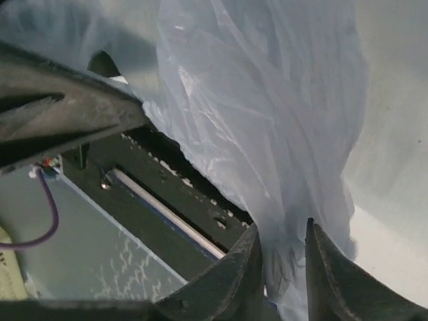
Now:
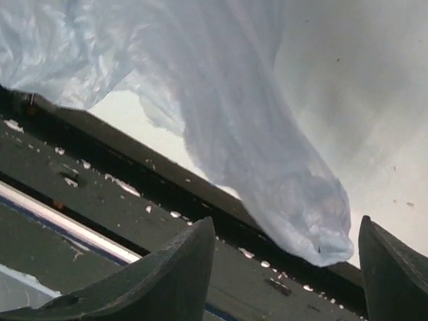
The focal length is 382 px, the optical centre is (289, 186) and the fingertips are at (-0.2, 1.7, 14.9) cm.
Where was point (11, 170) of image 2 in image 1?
[187, 213]
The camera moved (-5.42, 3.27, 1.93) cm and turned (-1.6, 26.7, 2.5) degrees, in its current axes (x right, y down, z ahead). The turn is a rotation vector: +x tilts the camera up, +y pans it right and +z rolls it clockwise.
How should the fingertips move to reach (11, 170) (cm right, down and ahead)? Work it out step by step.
In image 1: (187, 213)
Lens distortion: small
Corrected for the turn = (187, 213) rotated by (1.6, -26.7, -2.5) degrees = (-49, 219)
Shift in x = -49 - 11 = -60 px
Pixels from centre = -49 - 289 = -338 px
Depth = (focal length · move right - pixels from centre · move ahead) / shift = (382 · (-5.42) - (-338) · 1.93) / (-60) = (-2070.44 - (-652.34)) / (-60) = -1418.1 / (-60) = 23.6 cm
Right of the camera ≈ -17.4 cm
Down from the camera ≈ -1.0 cm
Offset = (right, down, depth) - fingertips = (-17.4, -1.0, 23.6) - (-0.2, 1.7, 14.9) = (-17.2, -2.7, 8.7) cm
Between the fingers? no
